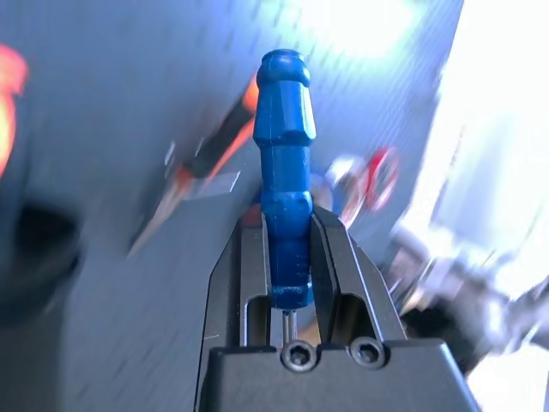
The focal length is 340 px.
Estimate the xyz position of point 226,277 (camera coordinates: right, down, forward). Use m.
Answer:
(-0.013, 0.018, 0.089)

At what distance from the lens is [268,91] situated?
0.12 meters

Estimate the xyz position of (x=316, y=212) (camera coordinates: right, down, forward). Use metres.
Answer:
(0.014, 0.002, 0.118)

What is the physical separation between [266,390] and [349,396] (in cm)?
1.4

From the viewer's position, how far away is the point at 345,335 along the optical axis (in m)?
0.09

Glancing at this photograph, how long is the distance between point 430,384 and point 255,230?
0.204 ft

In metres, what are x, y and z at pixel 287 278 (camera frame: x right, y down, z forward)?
(0.005, 0.025, 0.119)

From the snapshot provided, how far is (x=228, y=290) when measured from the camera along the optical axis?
0.08 metres

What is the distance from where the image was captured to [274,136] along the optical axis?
0.11 metres

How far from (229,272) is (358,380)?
0.04 metres

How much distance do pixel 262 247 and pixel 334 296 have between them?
0.03 meters

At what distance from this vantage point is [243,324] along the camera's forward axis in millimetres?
75

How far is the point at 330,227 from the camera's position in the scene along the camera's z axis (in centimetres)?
10.9

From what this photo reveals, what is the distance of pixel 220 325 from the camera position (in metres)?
0.07

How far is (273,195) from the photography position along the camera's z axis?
117 millimetres

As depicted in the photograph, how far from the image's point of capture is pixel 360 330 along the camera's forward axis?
0.08m
